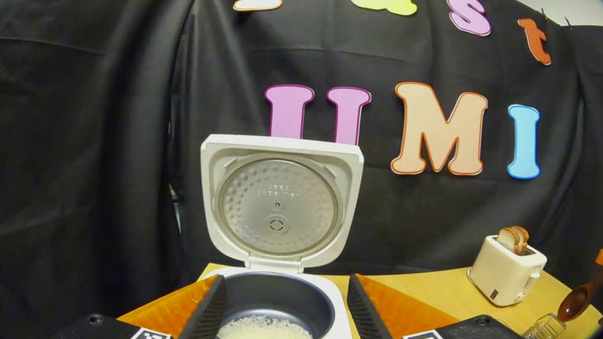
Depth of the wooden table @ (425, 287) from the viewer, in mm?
Approximately 578 mm.
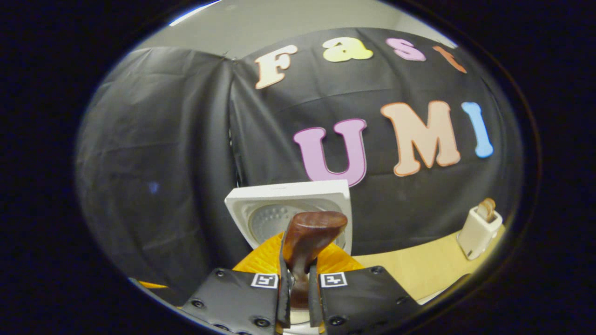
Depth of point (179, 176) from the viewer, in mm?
Approximately 476 mm.
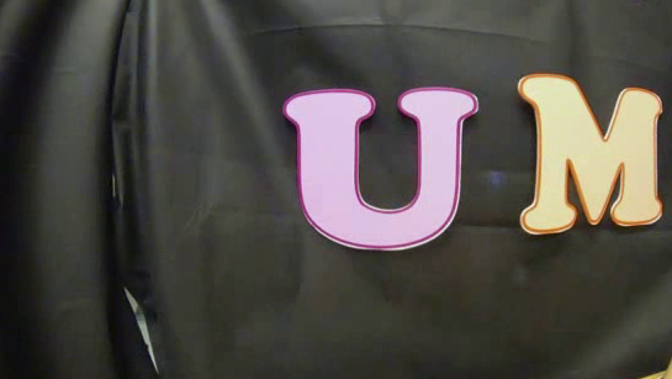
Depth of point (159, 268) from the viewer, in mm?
Approximately 553 mm.
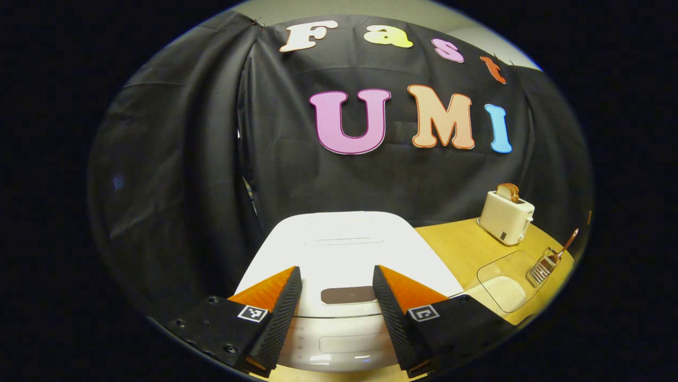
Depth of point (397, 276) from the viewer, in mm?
Approximately 116 mm.
